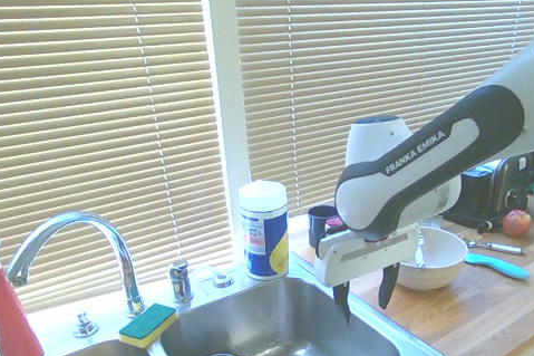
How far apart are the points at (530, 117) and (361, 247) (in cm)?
35.0
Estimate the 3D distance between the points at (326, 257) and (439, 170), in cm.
26.6
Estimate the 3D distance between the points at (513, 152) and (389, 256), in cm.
34.5
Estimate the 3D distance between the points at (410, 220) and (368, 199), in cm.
7.2
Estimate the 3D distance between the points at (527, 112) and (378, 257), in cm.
37.4
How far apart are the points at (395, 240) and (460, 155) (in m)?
0.321
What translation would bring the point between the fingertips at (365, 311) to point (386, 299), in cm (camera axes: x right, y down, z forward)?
3.8, -2.1, 0.2
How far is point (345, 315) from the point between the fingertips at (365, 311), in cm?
5.5
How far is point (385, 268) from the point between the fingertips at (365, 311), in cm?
8.7
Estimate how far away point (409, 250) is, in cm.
76.0
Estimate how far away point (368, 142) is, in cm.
62.3
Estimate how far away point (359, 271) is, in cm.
71.7
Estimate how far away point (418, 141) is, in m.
0.464
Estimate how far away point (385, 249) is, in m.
0.729
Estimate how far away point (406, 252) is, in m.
0.758
